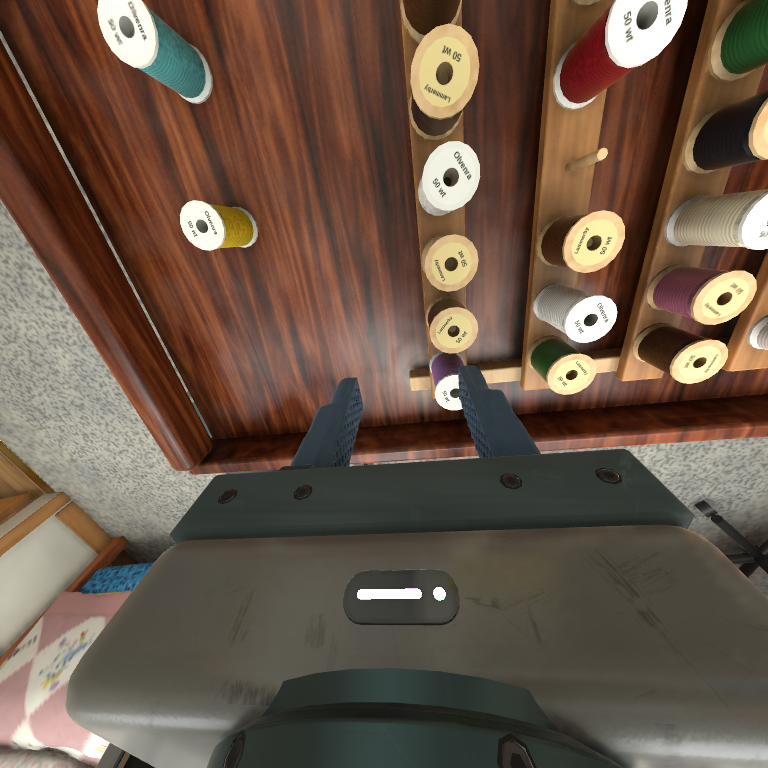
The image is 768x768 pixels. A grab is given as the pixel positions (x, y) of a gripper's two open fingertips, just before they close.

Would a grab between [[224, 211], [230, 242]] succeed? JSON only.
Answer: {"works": false, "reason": "too_narrow"}

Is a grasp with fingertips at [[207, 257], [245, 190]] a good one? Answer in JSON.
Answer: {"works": true}

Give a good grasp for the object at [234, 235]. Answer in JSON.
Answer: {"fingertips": [[219, 185], [234, 264]]}

